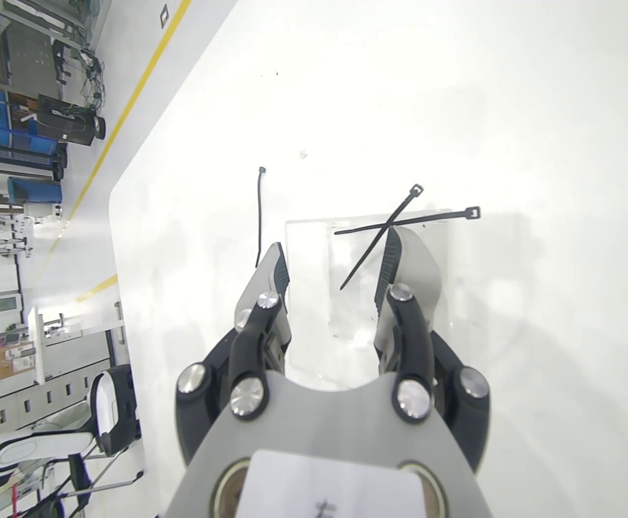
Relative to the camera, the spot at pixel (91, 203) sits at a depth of 2.812m.
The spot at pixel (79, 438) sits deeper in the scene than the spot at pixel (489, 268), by 1.705m.
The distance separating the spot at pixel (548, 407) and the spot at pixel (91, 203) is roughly 4.246m.
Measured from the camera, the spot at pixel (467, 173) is 0.120m away.
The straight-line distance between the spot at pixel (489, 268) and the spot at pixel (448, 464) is 0.096m.
